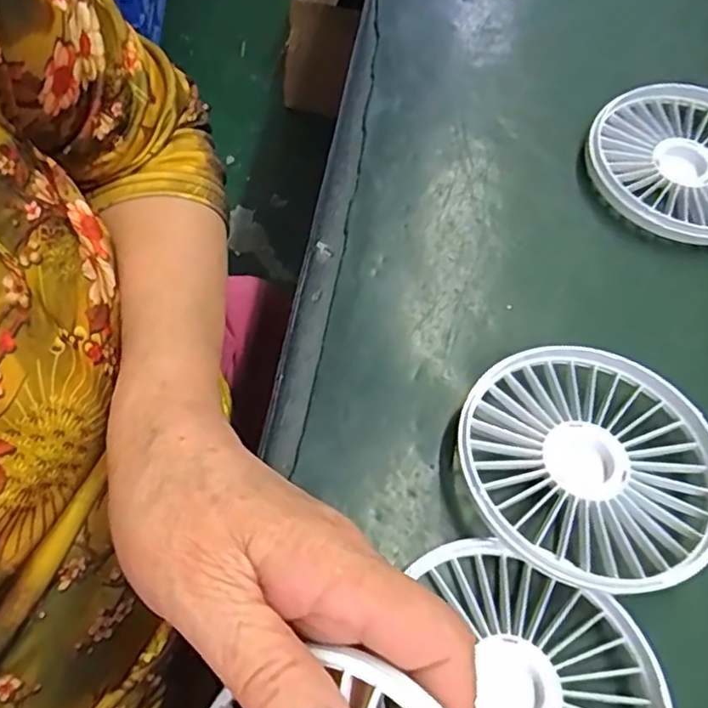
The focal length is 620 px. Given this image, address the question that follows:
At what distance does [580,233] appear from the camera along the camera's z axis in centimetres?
30.8

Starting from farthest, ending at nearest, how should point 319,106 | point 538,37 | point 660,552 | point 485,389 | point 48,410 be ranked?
point 319,106 → point 538,37 → point 485,389 → point 660,552 → point 48,410

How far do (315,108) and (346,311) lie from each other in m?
1.037

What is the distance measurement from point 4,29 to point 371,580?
0.665ft

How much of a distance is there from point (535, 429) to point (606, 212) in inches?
5.07

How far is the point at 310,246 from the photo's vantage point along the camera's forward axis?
29.0 cm

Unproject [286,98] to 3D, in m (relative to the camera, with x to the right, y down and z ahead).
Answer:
(-0.140, -0.522, 1.229)

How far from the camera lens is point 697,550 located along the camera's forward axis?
8.95 inches

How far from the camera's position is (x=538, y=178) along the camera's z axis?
316 mm

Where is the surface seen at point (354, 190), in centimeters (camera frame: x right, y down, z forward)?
(-0.1, -8.0, 30.2)

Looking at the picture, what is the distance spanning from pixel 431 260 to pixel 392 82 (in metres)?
0.111

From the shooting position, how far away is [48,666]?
242 mm

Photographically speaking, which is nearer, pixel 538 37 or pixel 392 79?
pixel 392 79

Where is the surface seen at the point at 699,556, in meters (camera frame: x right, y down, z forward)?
(0.111, 0.066, 0.226)

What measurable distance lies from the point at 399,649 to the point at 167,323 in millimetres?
132

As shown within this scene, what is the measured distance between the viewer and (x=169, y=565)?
0.160m

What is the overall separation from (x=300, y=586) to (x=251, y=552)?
1.5cm

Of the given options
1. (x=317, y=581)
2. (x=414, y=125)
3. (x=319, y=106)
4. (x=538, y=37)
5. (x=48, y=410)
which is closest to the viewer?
(x=317, y=581)

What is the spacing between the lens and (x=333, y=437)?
0.251 m

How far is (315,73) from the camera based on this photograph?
44.64 inches

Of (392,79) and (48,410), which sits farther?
(392,79)

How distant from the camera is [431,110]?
1.072 ft
